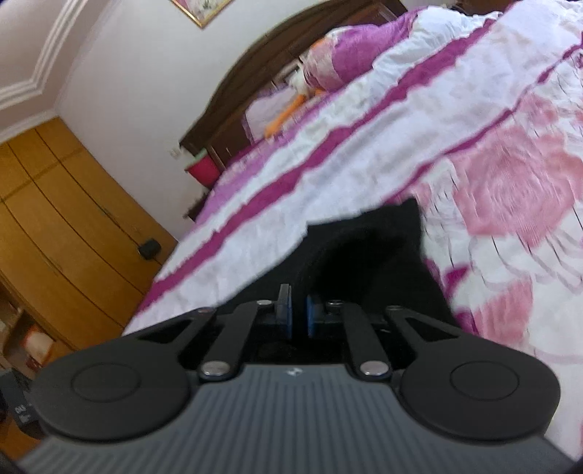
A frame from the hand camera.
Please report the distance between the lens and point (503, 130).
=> About 17.5 centimeters.
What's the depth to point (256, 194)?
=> About 67.9 centimeters.
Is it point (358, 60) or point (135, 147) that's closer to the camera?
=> Point (358, 60).
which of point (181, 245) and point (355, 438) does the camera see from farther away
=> Point (181, 245).
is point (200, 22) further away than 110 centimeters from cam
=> Yes.
